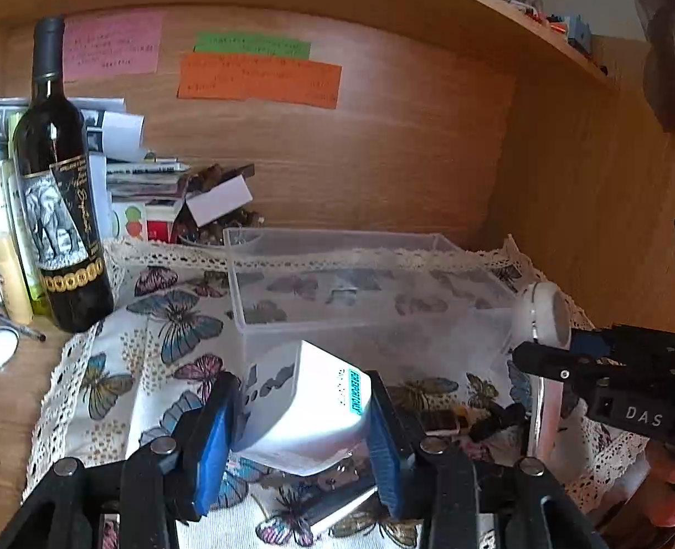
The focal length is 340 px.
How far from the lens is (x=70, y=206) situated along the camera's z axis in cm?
20.7

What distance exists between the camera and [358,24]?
1.199 feet

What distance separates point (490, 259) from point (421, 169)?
0.183 m

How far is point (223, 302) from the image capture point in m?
0.330

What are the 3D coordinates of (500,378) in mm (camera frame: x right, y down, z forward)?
(164, 99, 299)

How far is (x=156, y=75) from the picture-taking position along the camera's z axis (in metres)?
0.323

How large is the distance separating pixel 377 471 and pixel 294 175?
421 millimetres

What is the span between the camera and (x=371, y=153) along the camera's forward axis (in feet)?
1.547

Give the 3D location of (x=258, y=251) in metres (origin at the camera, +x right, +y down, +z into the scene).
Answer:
(-0.088, -0.027, 0.376)

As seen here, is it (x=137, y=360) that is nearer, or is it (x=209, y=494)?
(x=209, y=494)

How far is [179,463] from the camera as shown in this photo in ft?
0.217

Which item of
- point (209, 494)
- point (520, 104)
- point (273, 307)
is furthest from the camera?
point (520, 104)

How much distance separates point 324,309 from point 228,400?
0.258 m

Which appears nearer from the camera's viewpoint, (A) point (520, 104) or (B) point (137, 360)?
(B) point (137, 360)

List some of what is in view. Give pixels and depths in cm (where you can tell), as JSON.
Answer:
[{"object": "white adapter", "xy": [310, 408], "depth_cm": 8.5}, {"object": "clear bin", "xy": [355, 292]}, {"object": "butterfly cloth", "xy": [166, 336], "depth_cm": 26.3}]

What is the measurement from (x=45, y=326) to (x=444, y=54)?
0.625 metres

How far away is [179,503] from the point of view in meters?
0.056

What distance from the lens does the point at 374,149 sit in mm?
469
